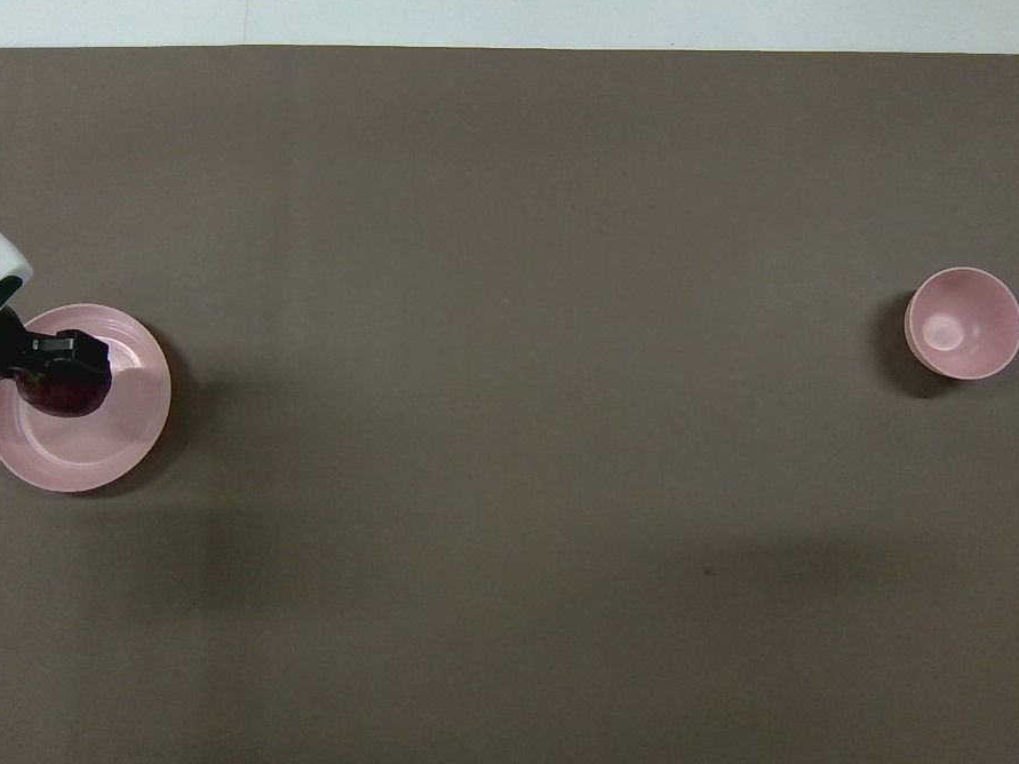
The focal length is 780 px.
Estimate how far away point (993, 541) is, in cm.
85.6
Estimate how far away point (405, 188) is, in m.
0.905
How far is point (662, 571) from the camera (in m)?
0.852
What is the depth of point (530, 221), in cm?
89.9
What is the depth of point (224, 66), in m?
0.926
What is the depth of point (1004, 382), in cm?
87.8
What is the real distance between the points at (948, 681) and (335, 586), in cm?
66.7
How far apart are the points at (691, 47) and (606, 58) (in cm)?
10.2
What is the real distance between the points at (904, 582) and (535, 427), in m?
0.435
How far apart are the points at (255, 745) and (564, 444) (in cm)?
44.7
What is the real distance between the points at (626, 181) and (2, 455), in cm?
73.9
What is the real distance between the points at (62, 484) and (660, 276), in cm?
68.4
